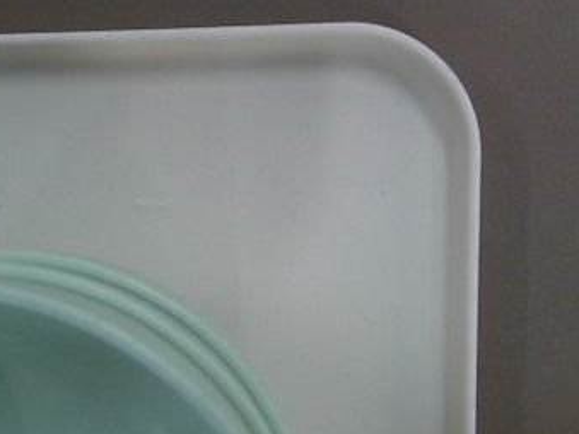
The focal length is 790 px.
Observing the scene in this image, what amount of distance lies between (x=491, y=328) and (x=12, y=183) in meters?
0.14

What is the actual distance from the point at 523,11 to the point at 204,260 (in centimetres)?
11.2

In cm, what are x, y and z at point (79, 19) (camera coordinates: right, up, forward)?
(-6.0, 5.6, 22.0)

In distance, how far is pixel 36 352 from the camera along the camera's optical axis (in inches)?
7.88

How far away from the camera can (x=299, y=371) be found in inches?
9.11

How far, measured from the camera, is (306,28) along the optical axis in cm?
21.4

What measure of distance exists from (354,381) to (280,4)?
0.11m

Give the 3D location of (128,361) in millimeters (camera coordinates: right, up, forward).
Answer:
(-42, -38, 203)

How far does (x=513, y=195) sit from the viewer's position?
22.6 centimetres

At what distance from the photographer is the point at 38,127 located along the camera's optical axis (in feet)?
0.73

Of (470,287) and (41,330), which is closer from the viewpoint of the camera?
(41,330)

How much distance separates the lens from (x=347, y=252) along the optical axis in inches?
8.89

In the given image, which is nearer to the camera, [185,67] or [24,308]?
[24,308]

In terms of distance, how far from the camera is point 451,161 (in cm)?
22.0

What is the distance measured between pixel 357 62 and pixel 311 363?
8.7 cm

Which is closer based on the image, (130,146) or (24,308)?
(24,308)

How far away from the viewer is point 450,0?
218 mm

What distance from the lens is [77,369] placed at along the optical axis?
0.666ft

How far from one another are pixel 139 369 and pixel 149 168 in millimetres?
58

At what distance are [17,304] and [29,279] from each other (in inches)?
0.99

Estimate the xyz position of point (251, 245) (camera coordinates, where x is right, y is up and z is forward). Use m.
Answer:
(-0.011, -0.008, 0.226)
